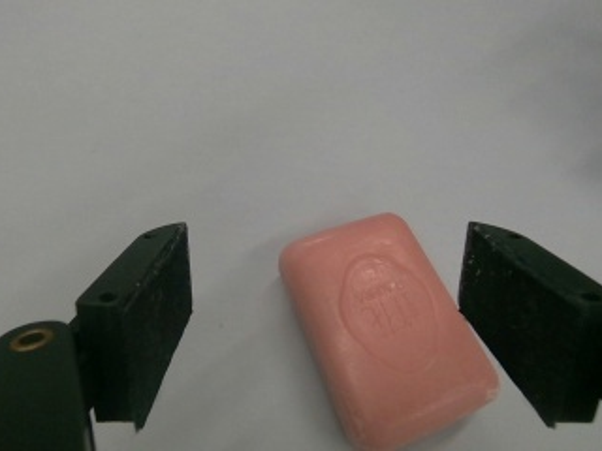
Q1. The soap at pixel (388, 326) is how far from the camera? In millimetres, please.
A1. 138 mm.

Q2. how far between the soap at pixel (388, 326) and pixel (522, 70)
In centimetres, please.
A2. 20.3 cm.

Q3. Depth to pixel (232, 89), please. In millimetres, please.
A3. 226 mm.

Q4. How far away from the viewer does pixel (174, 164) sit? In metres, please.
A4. 0.198 m.

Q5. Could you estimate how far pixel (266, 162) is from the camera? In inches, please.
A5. 8.0 in.

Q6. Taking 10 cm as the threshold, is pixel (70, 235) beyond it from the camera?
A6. Yes.

